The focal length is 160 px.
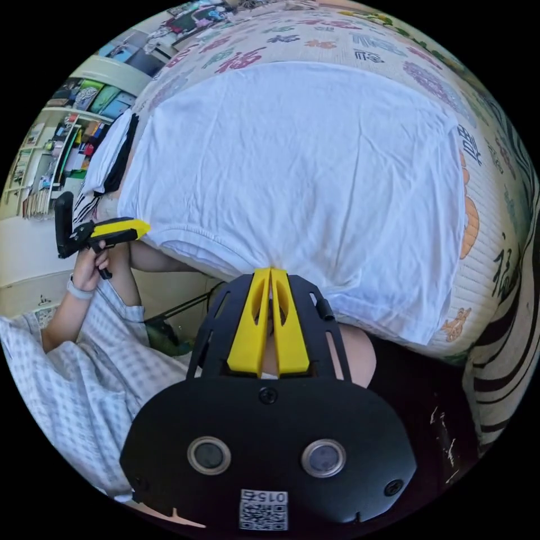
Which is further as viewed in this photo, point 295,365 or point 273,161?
point 273,161

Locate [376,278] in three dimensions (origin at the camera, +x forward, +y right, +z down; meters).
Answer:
(0.174, 0.132, 0.004)

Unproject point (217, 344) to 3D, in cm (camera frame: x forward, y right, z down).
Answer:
(6.6, -2.5, 3.2)

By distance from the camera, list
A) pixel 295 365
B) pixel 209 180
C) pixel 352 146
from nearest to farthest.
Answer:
1. pixel 295 365
2. pixel 352 146
3. pixel 209 180

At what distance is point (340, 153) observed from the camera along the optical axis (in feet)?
0.510

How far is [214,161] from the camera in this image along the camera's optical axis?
19.6 cm

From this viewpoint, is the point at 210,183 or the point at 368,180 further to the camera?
the point at 210,183

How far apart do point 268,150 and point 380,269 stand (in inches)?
8.48

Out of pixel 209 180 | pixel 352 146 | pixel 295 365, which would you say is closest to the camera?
pixel 295 365

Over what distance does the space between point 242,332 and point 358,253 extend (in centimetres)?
16.3

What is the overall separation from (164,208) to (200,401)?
30.0 centimetres

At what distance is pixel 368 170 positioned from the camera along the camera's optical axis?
151 mm

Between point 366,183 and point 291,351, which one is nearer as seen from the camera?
point 291,351

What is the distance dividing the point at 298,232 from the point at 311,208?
0.111ft

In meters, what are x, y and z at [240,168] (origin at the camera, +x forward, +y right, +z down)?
(0.190, -0.044, -0.150)

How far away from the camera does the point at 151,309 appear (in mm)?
1143

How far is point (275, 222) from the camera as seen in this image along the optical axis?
0.634ft

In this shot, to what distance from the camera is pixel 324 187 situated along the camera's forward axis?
6.69 inches

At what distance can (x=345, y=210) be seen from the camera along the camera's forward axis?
0.553 ft

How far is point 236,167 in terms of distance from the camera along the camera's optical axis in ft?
0.628

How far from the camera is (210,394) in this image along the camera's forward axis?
0.142ft

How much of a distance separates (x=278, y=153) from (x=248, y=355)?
0.745ft
